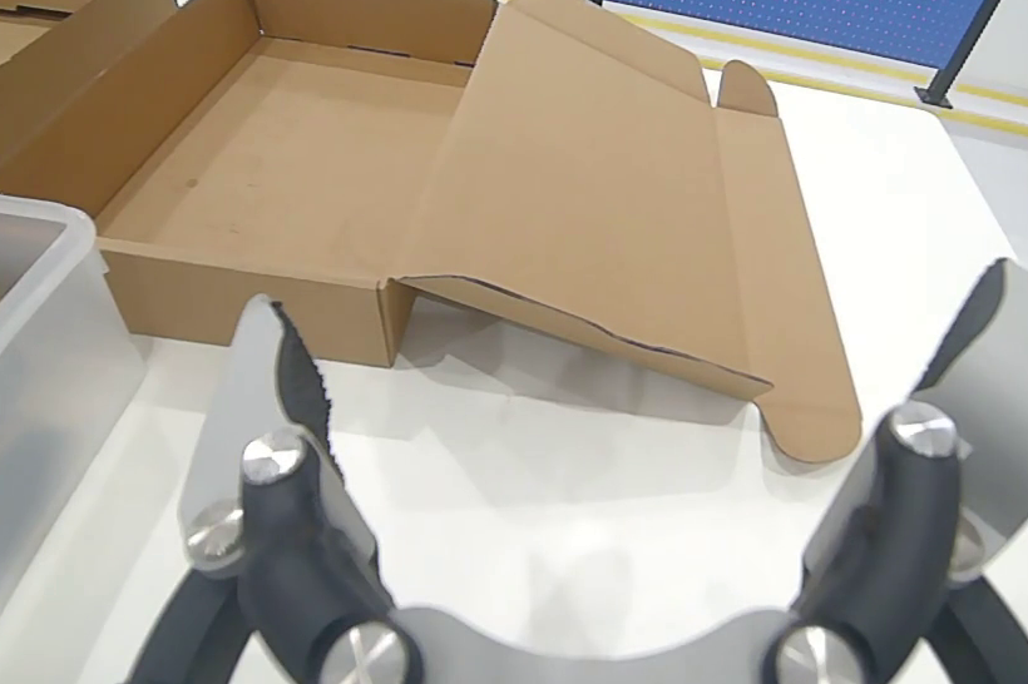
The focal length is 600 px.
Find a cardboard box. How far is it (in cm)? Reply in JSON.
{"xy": [307, 140], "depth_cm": 42.7}
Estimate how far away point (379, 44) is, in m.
0.515
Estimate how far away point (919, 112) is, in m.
0.599
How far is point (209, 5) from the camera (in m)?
0.439
